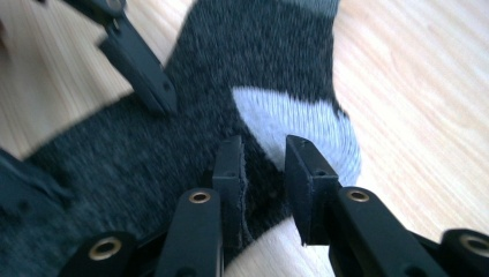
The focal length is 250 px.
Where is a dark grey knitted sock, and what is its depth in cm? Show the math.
Location: (248, 70)
Endpoints: (32, 155), (336, 99)
Apparent size = sqrt((336 - 32)^2 + (155 - 99)^2) = 309 px
Real size ≈ 13.6 cm
Distance from the camera = focal length * real size / apparent size = 250 * 13.6 / 309 = 11.0 cm
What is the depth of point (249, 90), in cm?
11.6
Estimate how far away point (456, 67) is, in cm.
20.5
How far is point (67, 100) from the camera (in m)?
0.134
